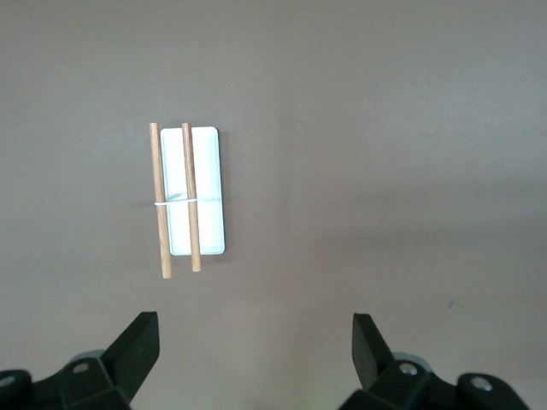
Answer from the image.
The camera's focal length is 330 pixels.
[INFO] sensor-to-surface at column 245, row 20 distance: 584 millimeters
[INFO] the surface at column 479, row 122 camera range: 606 millimeters
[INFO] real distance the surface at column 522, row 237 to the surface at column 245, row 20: 663 millimeters
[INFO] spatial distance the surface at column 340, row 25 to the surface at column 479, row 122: 311 millimeters
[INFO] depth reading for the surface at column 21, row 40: 593 millimeters
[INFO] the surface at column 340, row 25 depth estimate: 584 millimeters
